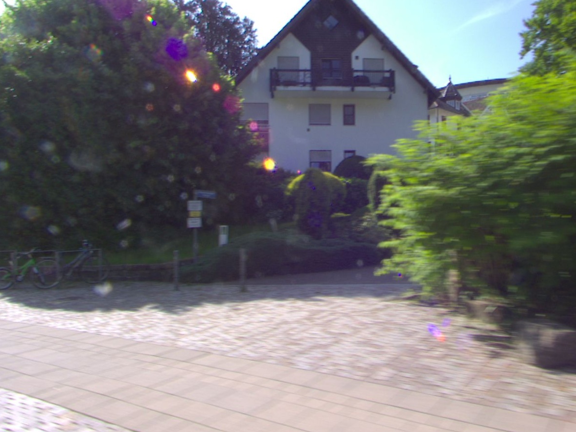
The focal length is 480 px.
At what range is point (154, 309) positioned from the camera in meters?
8.44

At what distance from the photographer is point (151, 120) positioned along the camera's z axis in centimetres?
1569

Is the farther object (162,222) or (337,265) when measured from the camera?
(162,222)

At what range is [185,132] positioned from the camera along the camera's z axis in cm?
1719

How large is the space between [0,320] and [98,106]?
395 inches

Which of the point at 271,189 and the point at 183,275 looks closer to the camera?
the point at 183,275

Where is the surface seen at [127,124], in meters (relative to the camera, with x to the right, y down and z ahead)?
(-5.32, -2.95, 16.93)

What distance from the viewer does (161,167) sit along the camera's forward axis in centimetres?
1637

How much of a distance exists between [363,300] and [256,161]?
63.8 ft

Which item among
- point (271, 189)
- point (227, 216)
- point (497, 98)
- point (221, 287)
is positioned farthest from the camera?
point (271, 189)

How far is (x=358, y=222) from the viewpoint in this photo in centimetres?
1566

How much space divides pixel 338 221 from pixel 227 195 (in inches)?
180

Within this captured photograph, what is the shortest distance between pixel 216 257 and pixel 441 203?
7.74m

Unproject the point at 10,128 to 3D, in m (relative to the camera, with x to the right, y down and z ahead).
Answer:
(-7.75, -2.37, 14.57)

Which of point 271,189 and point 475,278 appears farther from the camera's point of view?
point 271,189

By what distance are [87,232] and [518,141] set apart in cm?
1368

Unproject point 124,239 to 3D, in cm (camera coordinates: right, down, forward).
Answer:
(-509, 73, 1580)

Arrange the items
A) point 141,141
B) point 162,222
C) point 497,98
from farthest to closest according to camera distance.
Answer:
point 162,222 > point 141,141 > point 497,98

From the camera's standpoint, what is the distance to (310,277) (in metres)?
11.8

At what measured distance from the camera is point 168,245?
16.2 metres

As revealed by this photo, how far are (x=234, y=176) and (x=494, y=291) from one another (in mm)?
16839

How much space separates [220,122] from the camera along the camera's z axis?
18.0m

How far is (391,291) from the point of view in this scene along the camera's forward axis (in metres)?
8.69
